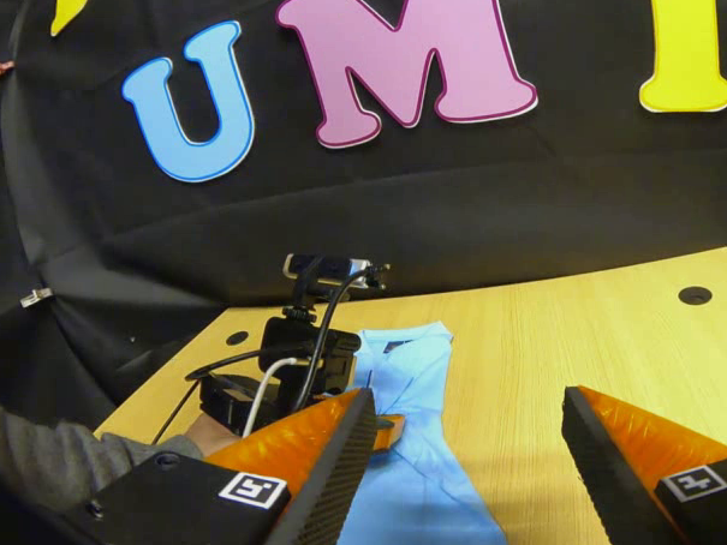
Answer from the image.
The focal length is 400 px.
The z-distance from the camera to the spot at pixel x=714, y=377 is 280 mm.
The z-distance from the camera to the spot at pixel x=722, y=179 is 404 mm.
The z-distance from the camera to the spot at pixel x=213, y=61 is 515 mm.
The z-distance from the camera to the spot at pixel x=619, y=454 is 83 mm.
The z-distance from the camera to the spot at pixel x=506, y=492 is 295 mm.
